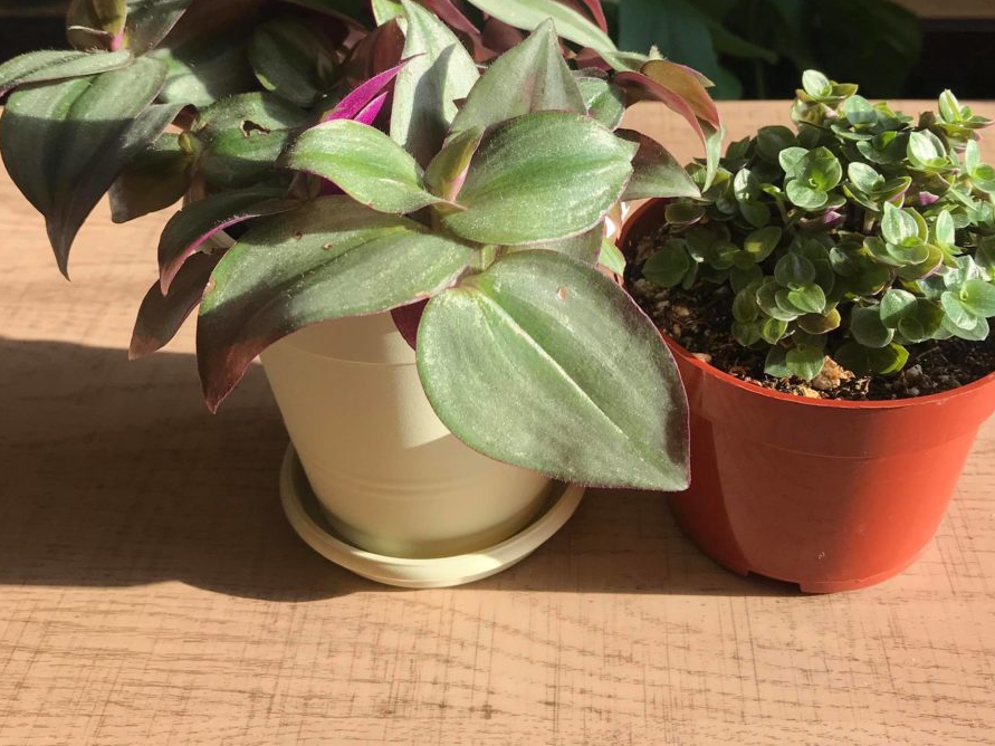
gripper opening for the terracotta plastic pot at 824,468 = 11.9 centimetres
